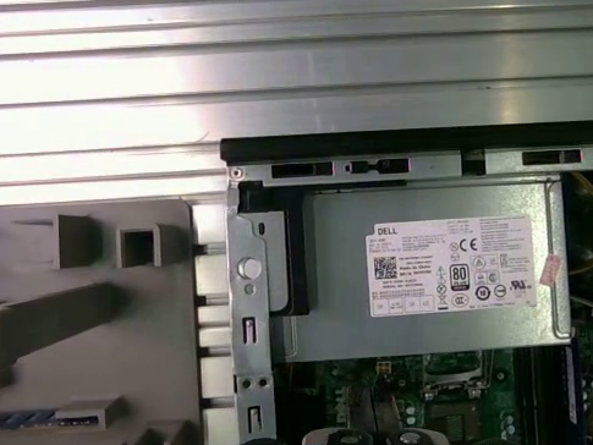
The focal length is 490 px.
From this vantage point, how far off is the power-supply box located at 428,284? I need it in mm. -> about 223 millimetres
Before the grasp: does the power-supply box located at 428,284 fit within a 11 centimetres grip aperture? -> yes
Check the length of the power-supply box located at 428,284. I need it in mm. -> about 118 millimetres
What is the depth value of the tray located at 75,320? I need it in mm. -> about 320 millimetres
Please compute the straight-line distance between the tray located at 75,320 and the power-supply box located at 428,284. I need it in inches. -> about 9.5 inches
